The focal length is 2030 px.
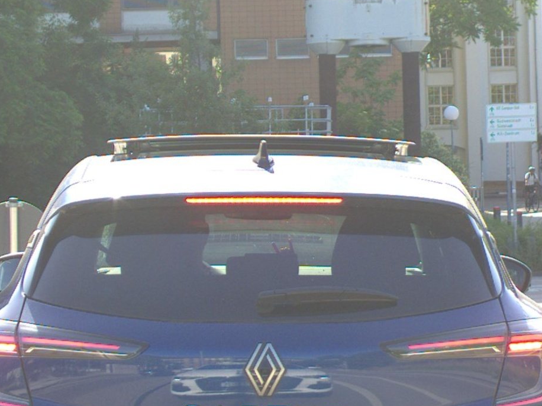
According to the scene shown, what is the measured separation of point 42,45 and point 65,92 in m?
1.98

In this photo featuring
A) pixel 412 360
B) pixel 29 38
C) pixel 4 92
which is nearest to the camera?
pixel 412 360

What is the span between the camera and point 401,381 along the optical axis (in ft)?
16.2

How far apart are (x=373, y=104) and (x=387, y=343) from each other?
59.0m

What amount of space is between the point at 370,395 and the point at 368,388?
18mm

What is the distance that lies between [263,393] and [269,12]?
2954 inches

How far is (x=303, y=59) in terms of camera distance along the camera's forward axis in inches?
3129

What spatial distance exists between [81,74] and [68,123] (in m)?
8.31

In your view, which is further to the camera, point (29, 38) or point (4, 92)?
point (4, 92)

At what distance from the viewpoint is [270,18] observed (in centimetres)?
7947

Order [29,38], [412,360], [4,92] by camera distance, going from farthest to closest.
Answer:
[4,92]
[29,38]
[412,360]

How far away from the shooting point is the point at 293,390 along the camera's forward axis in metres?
4.82

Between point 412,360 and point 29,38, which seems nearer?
point 412,360

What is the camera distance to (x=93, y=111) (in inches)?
2136

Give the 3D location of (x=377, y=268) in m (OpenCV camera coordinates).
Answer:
(0.26, 0.16, 5.05)

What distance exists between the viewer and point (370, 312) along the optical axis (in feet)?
15.8

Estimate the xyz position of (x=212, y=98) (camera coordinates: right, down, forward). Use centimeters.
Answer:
(-119, -211, 4113)

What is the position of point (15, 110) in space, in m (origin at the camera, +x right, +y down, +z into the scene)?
(-7.06, -2.55, 56.40)

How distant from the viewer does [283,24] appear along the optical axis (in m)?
79.5

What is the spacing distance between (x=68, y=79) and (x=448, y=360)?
5894cm

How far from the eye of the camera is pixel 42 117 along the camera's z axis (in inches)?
2110

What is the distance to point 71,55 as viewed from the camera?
63290 millimetres
